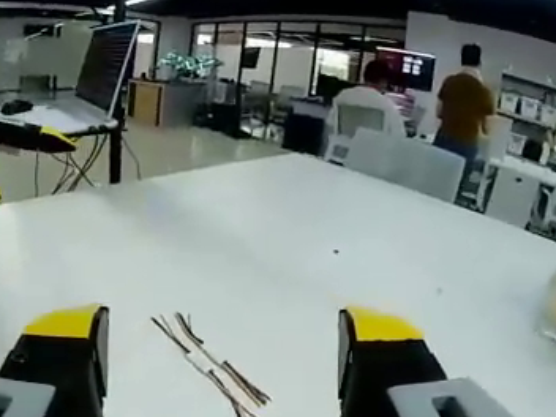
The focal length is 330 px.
* **the surface at x=7, y=285-to-surface at x=157, y=105 depth gap:** 4.62 meters
* **the surface at x=248, y=86 behind the surface at x=5, y=335 (depth):** 5.26 meters
* **the surface at x=209, y=324 depth estimate:** 0.39 meters
* **the surface at x=495, y=136 distance from viewpoint:** 2.43 meters
